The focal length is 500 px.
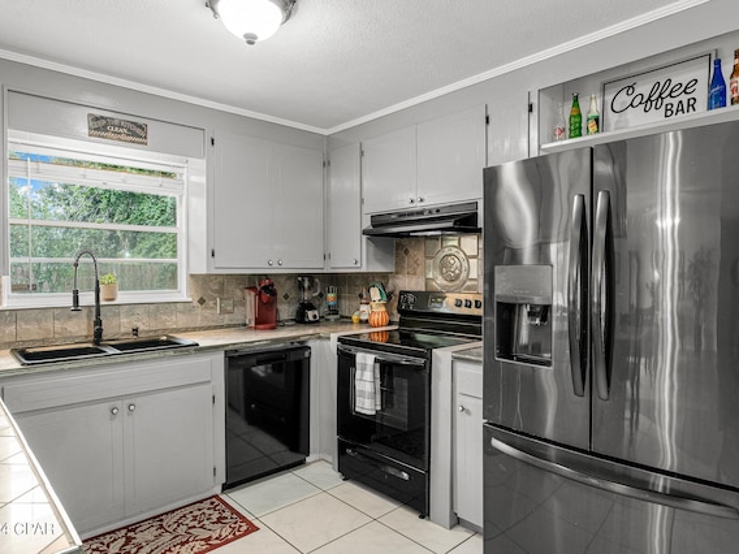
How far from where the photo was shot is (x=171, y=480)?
105 inches

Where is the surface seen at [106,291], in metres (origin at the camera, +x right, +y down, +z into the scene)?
(-1.54, 0.09, 2.97)

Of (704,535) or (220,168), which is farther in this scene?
(220,168)

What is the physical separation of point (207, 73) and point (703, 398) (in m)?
2.65

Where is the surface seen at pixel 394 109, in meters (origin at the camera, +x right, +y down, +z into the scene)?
(0.16, -1.08, 3.24)

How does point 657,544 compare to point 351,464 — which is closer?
point 657,544

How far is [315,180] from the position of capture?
3.69 meters

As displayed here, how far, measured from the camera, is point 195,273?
3.27 meters

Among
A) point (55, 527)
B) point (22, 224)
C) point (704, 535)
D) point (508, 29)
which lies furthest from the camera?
point (22, 224)

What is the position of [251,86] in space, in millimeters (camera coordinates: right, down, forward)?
(-675, -1094, 2892)

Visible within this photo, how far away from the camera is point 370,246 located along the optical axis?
350 cm

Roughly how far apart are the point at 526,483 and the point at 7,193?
2677 millimetres

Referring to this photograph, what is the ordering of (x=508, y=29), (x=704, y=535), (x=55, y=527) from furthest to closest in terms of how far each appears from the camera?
1. (x=508, y=29)
2. (x=704, y=535)
3. (x=55, y=527)

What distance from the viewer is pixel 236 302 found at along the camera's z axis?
3596 mm

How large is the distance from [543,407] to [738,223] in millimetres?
835

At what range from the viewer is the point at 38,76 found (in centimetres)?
253

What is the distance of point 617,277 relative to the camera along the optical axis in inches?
61.7

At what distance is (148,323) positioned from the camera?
125 inches

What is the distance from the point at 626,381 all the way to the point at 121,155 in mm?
2831

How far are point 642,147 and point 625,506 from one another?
1.12 meters

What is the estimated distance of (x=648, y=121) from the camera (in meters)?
2.25

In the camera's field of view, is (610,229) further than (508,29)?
No

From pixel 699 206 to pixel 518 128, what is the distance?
1.28 m
